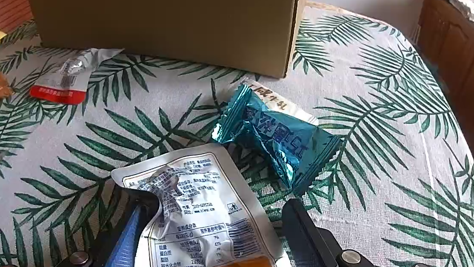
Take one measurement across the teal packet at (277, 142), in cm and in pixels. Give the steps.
Real size: about 6.1 cm
Opposite edges: (224, 111), (321, 168)
Size in pixels = sqrt((321 - 224)^2 + (168 - 111)^2) = 113 px
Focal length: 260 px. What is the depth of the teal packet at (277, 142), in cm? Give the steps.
Distance from the camera = focal length * real size / size in pixels = 260 * 6.1 / 113 = 14.0 cm
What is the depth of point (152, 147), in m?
0.154
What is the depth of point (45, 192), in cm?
13.0
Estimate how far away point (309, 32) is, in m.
0.273
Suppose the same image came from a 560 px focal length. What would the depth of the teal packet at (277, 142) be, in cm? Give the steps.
Distance from the camera = focal length * real size / size in pixels = 560 * 6.1 / 113 = 30.2 cm
